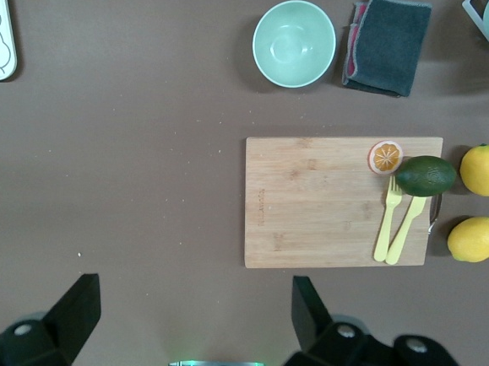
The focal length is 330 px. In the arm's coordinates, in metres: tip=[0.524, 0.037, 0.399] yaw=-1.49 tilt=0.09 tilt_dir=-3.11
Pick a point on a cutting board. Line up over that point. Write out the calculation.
Cutting board: at (315, 197)
Where the gripper would land: (213, 152)
Gap right in the picture ≈ 0.175 m
Gap up in the picture ≈ -0.078 m
Picture right, in the arm's axes = (cos(yaw), sin(yaw)) = (cos(-1.49), sin(-1.49)) = (0.081, -0.997)
Picture up, in the arm's axes = (-sin(yaw), cos(yaw)) = (0.997, 0.081)
Move = gap right · picture right + gap up · picture up = 0.175 · (0.081, -0.997) + (-0.078) · (0.997, 0.081) = (-0.064, -0.181) m
Goal = tip + move = (0.524, 0.037) + (-0.064, -0.181) = (0.460, -0.144) m
Length of the move = √((-0.064)² + (-0.181)²) = 0.192 m
Lined up already (within 0.02 m)? 0.192 ≥ 0.02, so no
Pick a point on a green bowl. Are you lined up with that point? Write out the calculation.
Green bowl: at (295, 33)
Where the gripper would land: (213, 152)
Gap right in the picture ≈ 0.128 m
Gap up in the picture ≈ 0.188 m
Picture right, in the arm's axes = (cos(yaw), sin(yaw)) = (cos(-1.49), sin(-1.49)) = (0.081, -0.997)
Picture up, in the arm's axes = (-sin(yaw), cos(yaw)) = (0.997, 0.081)
Move = gap right · picture right + gap up · picture up = 0.128 · (0.081, -0.997) + 0.188 · (0.997, 0.081) = (0.198, -0.112) m
Goal = tip + move = (0.524, 0.037) + (0.198, -0.112) = (0.722, -0.075) m
Length of the move = √(0.198² + (-0.112)²) = 0.227 m
Lined up (within 0.02 m)? 0.227 ≥ 0.02, so no
